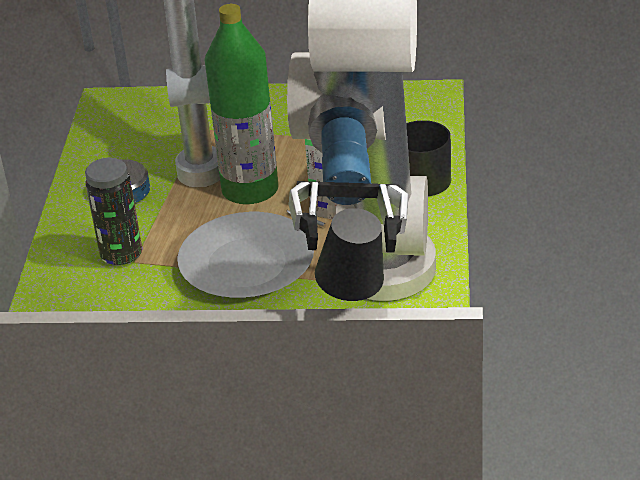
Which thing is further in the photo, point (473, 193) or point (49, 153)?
point (49, 153)

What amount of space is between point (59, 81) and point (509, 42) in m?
1.259

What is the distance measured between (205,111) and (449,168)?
0.377 metres

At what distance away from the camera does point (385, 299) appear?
2072mm

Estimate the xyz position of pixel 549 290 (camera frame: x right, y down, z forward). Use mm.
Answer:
(512, 113, 3356)

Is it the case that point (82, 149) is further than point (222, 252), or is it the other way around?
point (82, 149)

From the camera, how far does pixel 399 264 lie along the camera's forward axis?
2.078m

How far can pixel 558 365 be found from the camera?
10.383 ft

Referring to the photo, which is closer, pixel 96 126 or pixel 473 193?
pixel 96 126

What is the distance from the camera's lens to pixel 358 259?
1657mm

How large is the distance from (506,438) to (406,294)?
1022 millimetres

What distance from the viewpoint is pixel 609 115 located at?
388.4 cm

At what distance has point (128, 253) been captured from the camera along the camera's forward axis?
7.098 ft

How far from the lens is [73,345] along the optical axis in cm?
176.3

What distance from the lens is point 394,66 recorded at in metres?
1.745

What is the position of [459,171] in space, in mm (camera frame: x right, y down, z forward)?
(214, -105, 2309)

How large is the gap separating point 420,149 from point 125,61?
178.3 cm

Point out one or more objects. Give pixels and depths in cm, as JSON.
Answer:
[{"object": "bottle", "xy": [241, 111], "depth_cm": 217.2}, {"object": "cup", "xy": [352, 256], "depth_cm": 165.4}]
